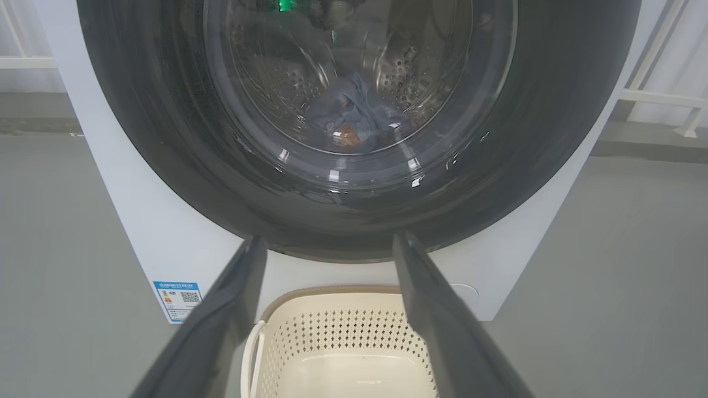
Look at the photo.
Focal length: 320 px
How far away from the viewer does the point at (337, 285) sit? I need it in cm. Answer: 47 cm.
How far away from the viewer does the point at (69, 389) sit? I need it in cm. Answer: 43 cm.
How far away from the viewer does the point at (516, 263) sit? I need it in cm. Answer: 48 cm.
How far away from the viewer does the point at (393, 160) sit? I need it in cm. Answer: 37 cm.
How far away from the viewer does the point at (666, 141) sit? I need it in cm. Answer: 112 cm.
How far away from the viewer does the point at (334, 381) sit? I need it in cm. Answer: 48 cm.
